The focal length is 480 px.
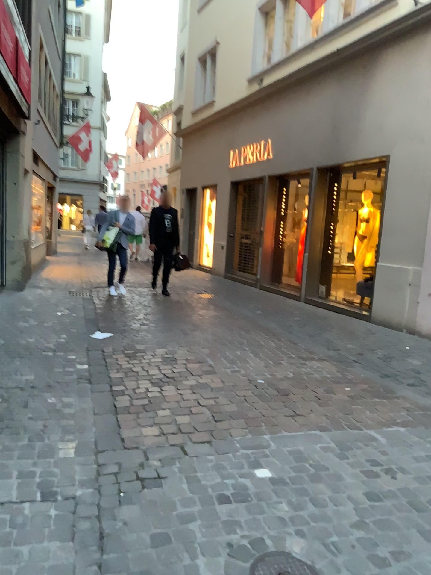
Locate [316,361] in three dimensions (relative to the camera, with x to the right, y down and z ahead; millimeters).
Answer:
(988, 779, 4641)

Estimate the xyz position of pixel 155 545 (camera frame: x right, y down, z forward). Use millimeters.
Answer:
(-234, 1036, 1875)

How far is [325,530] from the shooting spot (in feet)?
6.60

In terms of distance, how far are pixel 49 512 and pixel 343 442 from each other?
1702 mm

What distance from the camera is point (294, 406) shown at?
11.2 ft

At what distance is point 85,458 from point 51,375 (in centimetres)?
149

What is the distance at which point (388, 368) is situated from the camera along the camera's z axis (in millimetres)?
4559

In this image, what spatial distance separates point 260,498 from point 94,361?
2472 mm

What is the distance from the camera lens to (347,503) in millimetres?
2225

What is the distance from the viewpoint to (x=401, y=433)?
10.1ft

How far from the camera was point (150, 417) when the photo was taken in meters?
3.10

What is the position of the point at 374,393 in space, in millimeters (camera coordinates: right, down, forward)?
(1281, 894, 3828)

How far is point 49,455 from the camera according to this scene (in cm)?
251

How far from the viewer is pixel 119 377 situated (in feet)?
12.8

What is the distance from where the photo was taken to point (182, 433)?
2881 mm

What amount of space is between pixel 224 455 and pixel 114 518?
76 cm

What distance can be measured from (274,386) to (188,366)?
846 mm
